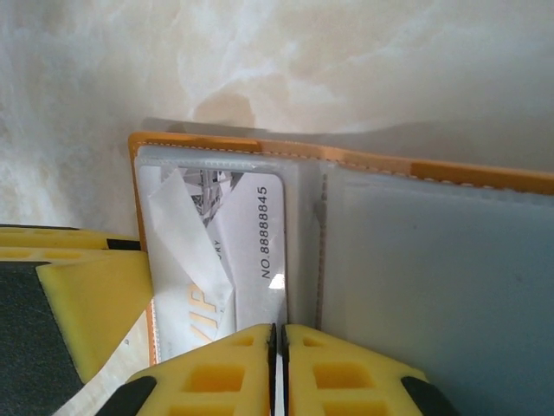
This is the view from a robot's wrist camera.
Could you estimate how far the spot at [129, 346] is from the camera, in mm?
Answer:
Approximately 177 millimetres.
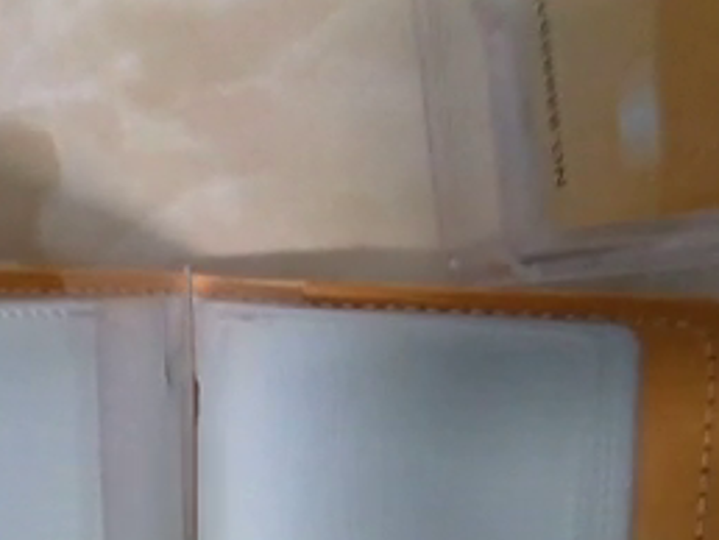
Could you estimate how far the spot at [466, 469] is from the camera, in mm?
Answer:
Approximately 152 millimetres.
